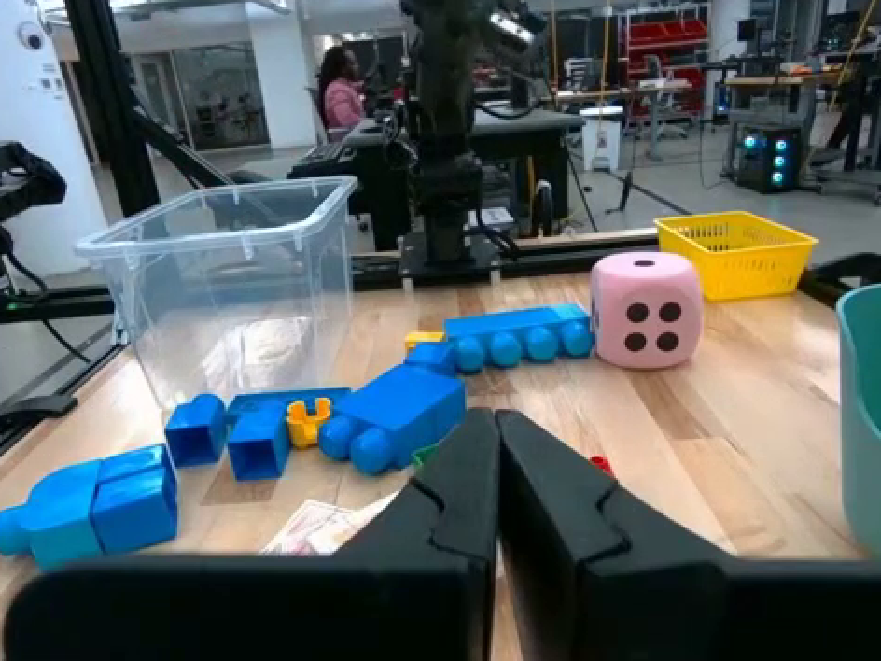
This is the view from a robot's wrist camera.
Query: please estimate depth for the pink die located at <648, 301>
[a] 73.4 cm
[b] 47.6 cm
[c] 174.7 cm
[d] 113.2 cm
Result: b
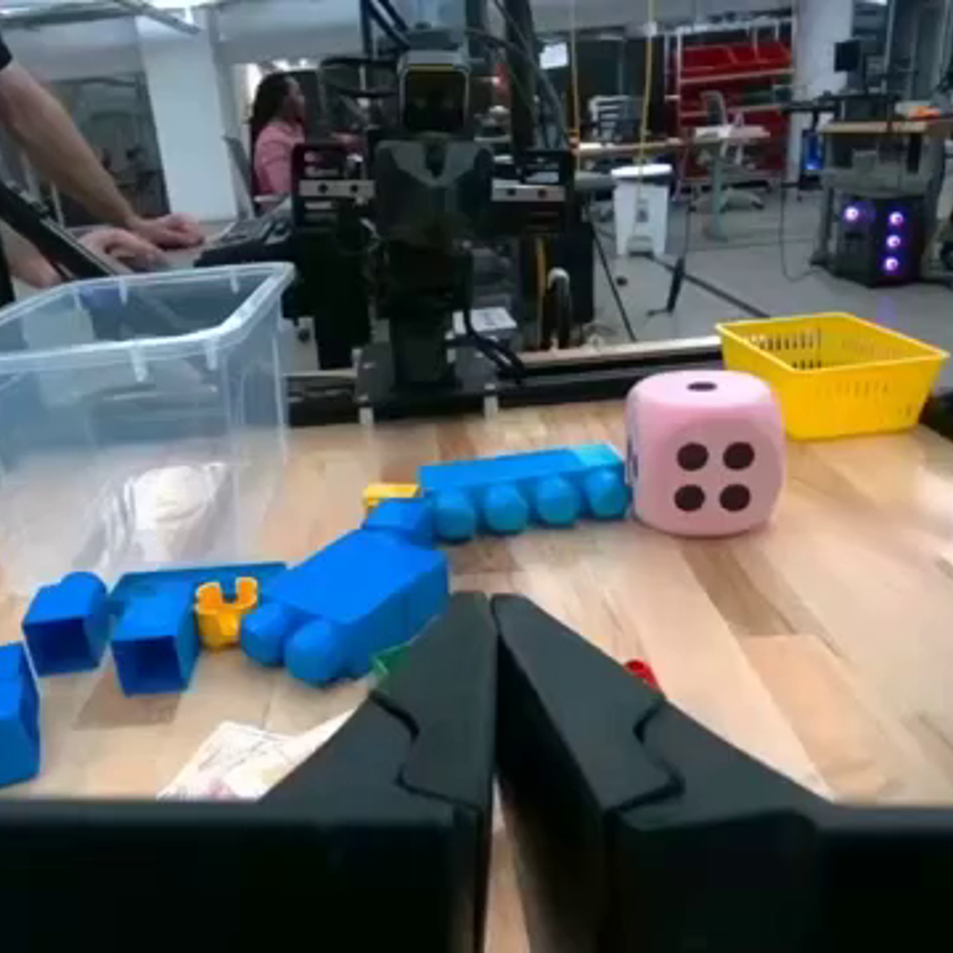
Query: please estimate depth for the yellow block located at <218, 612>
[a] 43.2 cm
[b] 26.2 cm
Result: a
